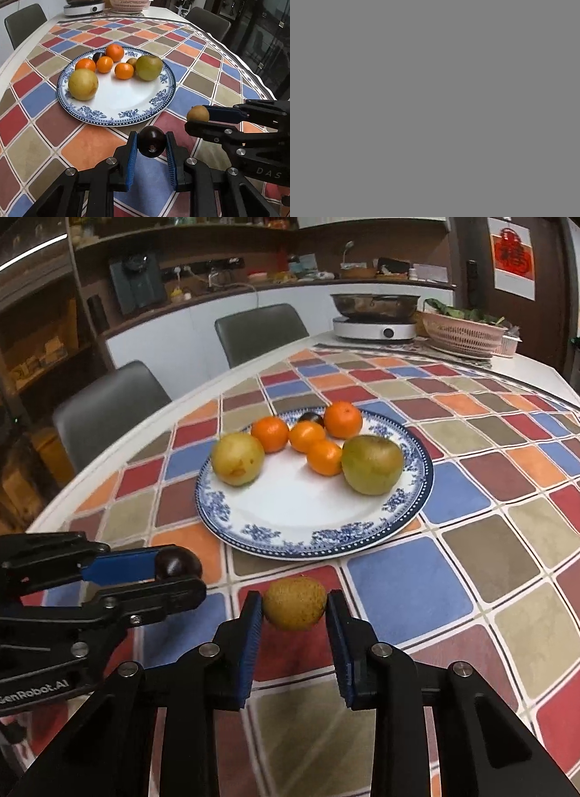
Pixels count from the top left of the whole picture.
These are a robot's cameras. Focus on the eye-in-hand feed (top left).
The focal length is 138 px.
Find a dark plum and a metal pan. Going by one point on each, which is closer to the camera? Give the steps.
Dark plum: at (151, 144), depth ~ 10.6 cm
Metal pan: at (84, 2), depth ~ 51.6 cm
Depths: 10.6 < 51.6
Closer to the camera: dark plum
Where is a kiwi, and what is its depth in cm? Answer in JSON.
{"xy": [198, 113], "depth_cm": 14.0}
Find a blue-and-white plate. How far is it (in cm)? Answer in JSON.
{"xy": [117, 114], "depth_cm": 18.6}
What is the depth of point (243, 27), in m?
1.115
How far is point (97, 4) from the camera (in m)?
0.548
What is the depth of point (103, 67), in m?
0.238
